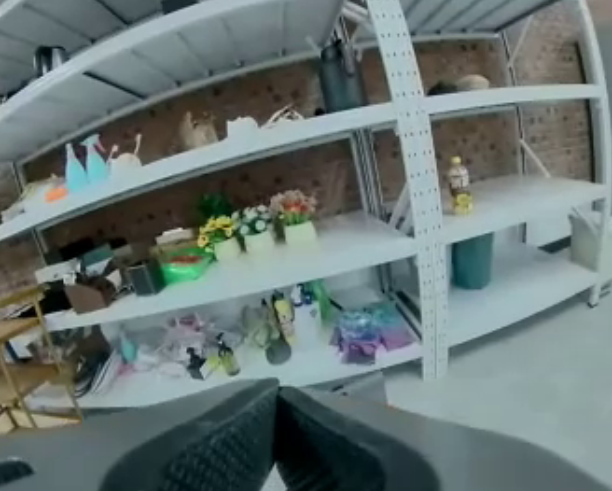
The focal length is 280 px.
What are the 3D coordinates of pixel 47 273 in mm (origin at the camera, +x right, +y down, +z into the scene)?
(-1381, 150, 1155)

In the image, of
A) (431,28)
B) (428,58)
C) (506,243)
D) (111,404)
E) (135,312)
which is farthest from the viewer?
(506,243)

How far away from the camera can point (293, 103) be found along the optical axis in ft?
4.42

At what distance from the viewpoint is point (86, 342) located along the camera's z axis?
121.4 cm

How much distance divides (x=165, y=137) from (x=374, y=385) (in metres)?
1.46

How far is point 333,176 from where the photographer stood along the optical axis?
147.3cm

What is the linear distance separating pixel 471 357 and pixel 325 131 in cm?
110.3

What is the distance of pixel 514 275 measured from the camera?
1280 millimetres

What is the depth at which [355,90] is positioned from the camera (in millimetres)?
782

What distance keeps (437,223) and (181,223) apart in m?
1.26

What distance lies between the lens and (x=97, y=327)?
1371 mm

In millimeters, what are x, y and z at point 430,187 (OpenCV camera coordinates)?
(393, -182, 849)

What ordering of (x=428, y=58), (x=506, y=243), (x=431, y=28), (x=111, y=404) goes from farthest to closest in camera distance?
(x=506, y=243) > (x=428, y=58) > (x=431, y=28) > (x=111, y=404)

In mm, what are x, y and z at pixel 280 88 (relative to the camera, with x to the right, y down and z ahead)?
(-118, -798, 1316)

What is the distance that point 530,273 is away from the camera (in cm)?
125.1

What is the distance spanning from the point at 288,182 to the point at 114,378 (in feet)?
4.42

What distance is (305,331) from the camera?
3.751 ft

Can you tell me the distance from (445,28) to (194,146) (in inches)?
54.01

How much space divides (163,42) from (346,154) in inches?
39.25

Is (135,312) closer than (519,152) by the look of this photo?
Yes

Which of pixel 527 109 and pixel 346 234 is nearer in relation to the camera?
pixel 346 234

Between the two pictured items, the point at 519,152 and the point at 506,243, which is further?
the point at 506,243

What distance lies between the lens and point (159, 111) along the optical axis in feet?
4.19
